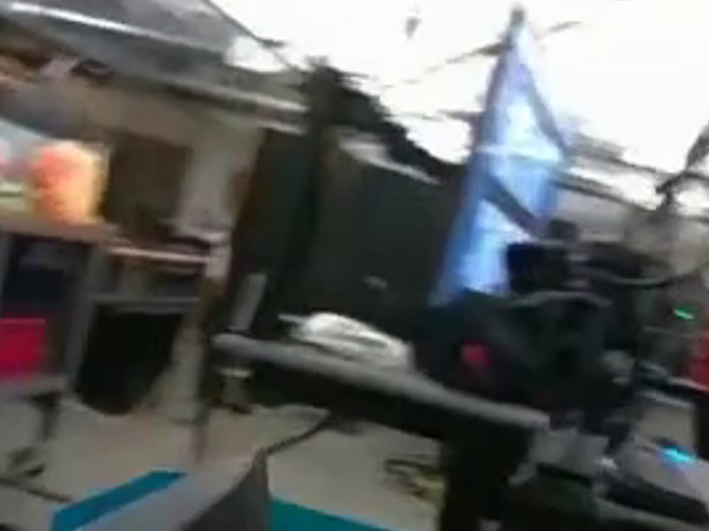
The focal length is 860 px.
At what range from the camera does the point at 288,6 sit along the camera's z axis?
479.7 centimetres

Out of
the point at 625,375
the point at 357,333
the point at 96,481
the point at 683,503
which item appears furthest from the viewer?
the point at 96,481

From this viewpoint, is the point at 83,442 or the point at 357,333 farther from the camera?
the point at 83,442

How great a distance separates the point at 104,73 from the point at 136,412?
6.819 ft

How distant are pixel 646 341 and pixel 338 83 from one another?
2.265ft

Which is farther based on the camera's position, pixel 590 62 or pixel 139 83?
pixel 139 83

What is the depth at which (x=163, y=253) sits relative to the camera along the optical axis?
181.17 inches

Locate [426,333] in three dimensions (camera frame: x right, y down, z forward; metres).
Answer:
(0.056, 0.052, 0.649)

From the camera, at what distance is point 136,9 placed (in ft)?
16.83

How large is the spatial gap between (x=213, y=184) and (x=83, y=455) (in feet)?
6.50

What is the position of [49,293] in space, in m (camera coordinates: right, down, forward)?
(-1.152, 0.118, 3.536)

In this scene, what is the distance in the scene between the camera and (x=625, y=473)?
1.08 meters

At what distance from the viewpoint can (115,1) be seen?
5.15 m

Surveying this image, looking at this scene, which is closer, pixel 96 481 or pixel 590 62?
pixel 96 481

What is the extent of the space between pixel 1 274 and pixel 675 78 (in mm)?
3075

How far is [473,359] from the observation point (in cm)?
64.2

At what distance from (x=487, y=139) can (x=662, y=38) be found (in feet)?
11.12

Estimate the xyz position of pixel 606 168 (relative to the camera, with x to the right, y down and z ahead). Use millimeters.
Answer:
(1284, -494, 4281)

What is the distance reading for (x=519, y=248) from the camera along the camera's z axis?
648mm

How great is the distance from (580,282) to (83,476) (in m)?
3.03

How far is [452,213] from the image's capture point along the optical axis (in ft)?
3.63

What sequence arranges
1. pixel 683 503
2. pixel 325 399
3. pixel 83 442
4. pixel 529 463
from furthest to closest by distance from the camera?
pixel 83 442 > pixel 325 399 > pixel 683 503 > pixel 529 463

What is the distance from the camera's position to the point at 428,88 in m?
4.61
